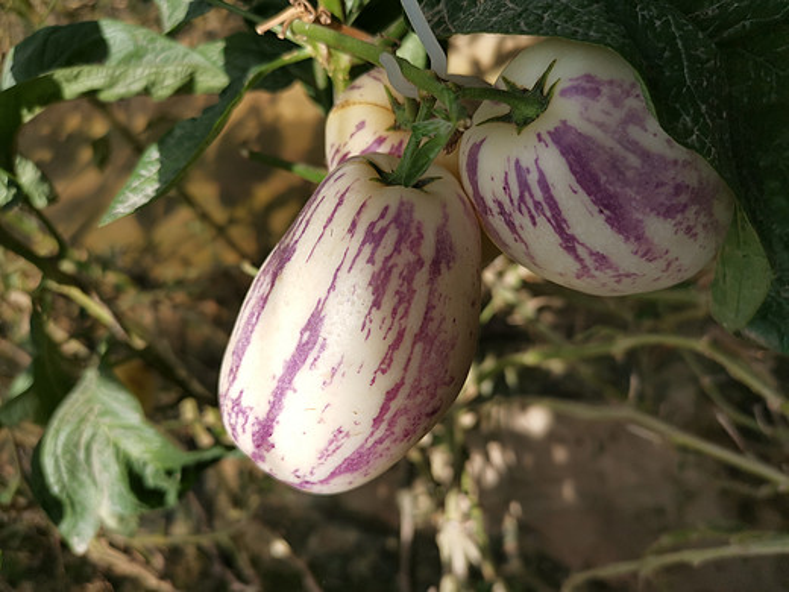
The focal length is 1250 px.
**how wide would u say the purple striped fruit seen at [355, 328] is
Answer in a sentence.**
A grasp on the purple striped fruit seen at [355, 328] requires a jaw opening of about 7.1 cm.

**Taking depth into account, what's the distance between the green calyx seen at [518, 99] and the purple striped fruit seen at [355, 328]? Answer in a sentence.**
The 3D distance between the green calyx seen at [518, 99] and the purple striped fruit seen at [355, 328] comes to 8.4 cm.

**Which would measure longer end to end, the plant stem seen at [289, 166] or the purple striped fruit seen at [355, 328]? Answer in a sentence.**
Between the plant stem seen at [289, 166] and the purple striped fruit seen at [355, 328], the one that would be longer end to end is the purple striped fruit.

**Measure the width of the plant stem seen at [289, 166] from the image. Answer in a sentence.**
The width across the plant stem seen at [289, 166] works out to 0.4 cm.

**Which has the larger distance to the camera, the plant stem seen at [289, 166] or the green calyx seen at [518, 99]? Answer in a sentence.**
Comparing how far the plant stem seen at [289, 166] and the green calyx seen at [518, 99] are from the camera, the farther is the plant stem.

